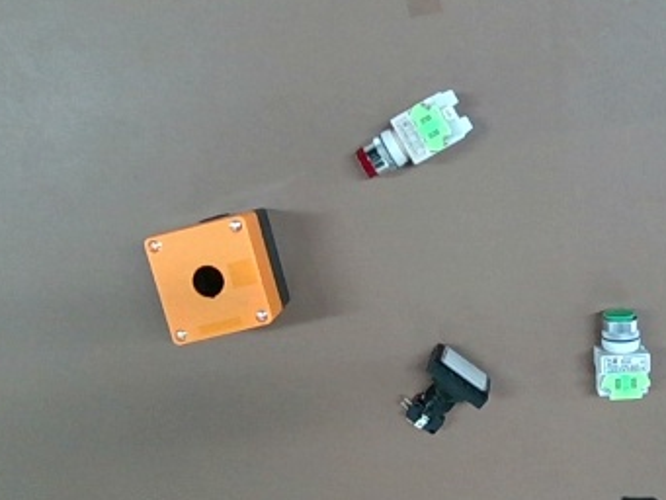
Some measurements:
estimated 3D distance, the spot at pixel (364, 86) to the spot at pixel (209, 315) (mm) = 197
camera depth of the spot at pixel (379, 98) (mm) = 558
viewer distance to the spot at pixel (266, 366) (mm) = 603
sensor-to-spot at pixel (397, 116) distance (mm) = 534
